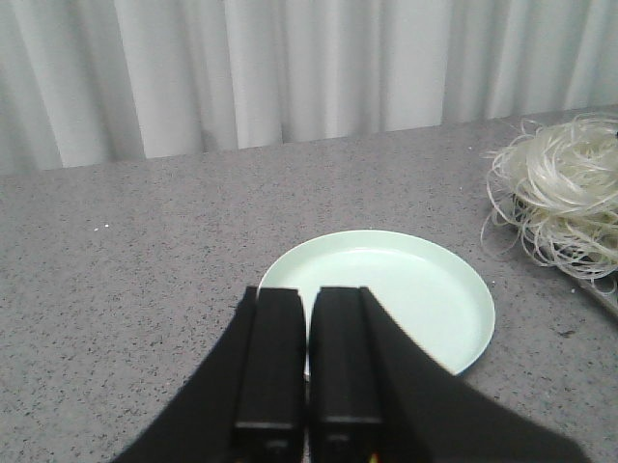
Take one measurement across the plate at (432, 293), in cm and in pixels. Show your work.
Actual size ≈ 18.1 cm
Edge pixels: (282, 256), (493, 324)
Size in the image = √((493 - 282)² + (324 - 256)²) = 222 px
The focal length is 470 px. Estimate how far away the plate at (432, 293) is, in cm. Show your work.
Distance from the camera = focal length × actual size / size in the image = 470 × 18.1 / 222 = 38.3 cm
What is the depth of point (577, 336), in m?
0.353
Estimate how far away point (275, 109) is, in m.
0.691
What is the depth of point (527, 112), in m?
0.771
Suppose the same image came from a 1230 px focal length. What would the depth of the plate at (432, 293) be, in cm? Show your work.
Distance from the camera = focal length × actual size / size in the image = 1230 × 18.1 / 222 = 100.3 cm
